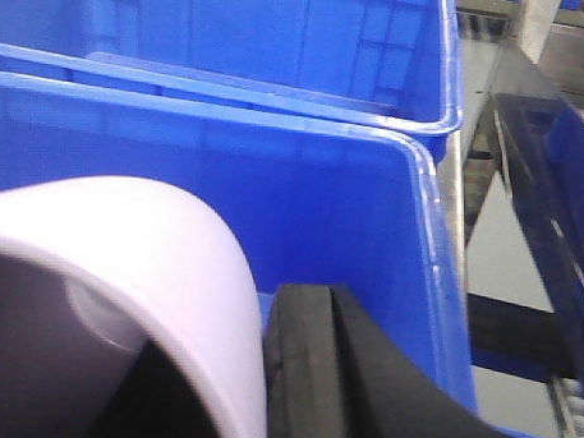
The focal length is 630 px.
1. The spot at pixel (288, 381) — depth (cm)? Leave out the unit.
9.0
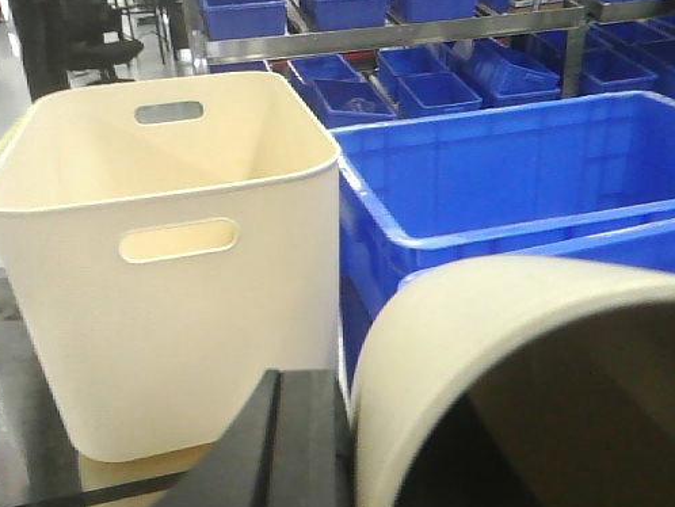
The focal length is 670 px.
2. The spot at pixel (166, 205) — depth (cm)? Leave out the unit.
44.2
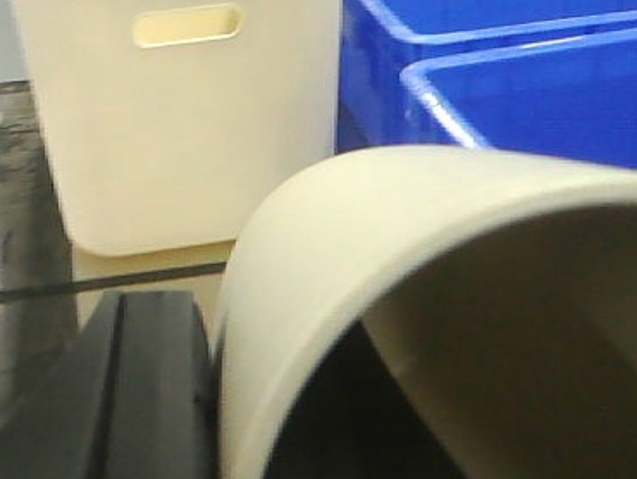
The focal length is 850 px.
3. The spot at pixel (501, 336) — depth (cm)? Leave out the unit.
17.4
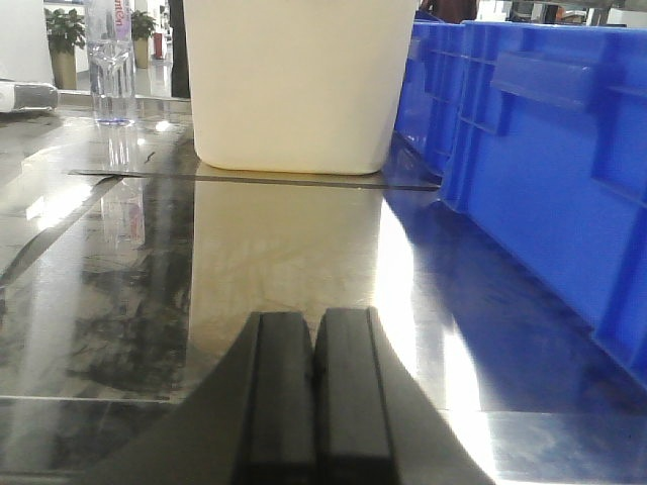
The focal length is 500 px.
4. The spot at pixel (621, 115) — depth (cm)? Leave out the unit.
26.2
